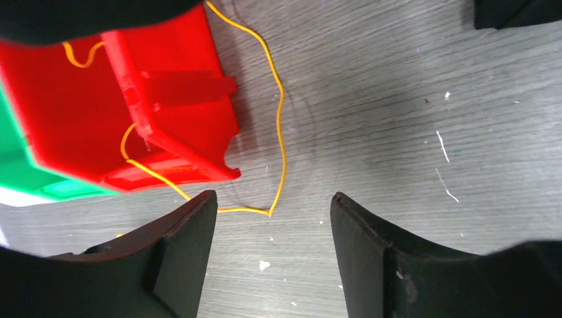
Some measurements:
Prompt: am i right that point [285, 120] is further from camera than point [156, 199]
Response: no

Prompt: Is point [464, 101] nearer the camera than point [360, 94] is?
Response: yes

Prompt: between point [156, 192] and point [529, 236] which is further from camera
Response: point [156, 192]

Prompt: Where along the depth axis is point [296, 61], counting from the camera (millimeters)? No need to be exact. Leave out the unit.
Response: 166

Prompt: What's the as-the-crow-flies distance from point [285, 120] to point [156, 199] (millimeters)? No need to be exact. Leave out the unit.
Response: 161

